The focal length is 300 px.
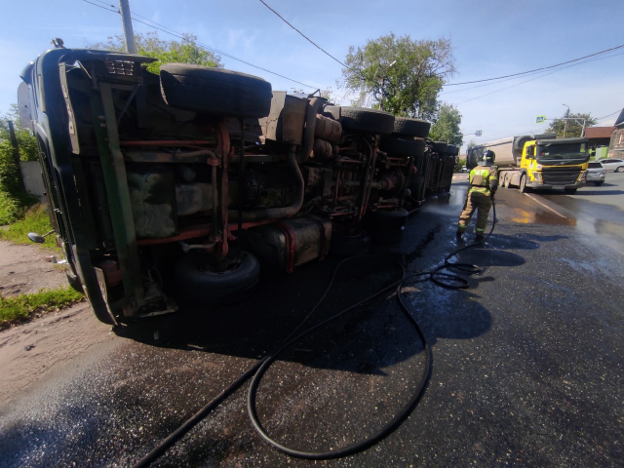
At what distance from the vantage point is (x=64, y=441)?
1.68 metres

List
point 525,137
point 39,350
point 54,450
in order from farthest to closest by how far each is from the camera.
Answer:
point 525,137, point 39,350, point 54,450

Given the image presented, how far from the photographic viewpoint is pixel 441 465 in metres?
1.57

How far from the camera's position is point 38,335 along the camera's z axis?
2.65 m

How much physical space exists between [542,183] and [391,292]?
14336 millimetres

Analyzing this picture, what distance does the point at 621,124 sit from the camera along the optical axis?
39000mm

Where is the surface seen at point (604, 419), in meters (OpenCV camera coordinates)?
(1.81, 1.15, 1.87)

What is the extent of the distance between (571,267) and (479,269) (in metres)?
1.46

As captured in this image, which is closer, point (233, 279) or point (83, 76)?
point (83, 76)

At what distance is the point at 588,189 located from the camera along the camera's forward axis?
1611 cm

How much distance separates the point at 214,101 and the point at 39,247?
16.0ft

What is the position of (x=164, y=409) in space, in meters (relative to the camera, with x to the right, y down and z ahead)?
(-0.92, 1.09, 1.88)

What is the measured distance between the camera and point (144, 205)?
2328mm

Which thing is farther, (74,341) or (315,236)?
(315,236)

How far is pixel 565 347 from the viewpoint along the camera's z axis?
2.59m

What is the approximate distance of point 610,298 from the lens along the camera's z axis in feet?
11.5

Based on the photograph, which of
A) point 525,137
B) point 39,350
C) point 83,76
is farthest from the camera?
point 525,137

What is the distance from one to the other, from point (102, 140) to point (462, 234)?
20.7 ft

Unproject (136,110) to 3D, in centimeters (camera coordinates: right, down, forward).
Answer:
(-136, -96, 234)

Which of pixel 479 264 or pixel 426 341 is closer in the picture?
pixel 426 341

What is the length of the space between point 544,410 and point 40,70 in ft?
12.9

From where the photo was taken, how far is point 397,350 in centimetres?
249

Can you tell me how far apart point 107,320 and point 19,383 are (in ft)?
2.09
